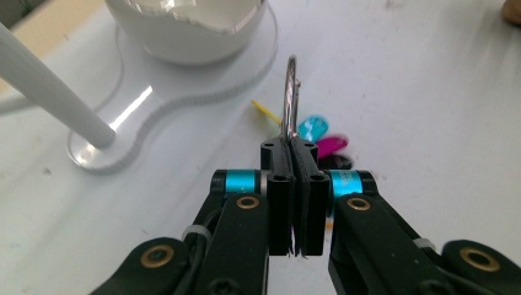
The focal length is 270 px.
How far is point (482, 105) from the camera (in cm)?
27.7
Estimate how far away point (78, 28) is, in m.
0.294
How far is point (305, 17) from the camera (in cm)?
31.3
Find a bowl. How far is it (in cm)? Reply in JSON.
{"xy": [191, 32], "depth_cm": 19.4}
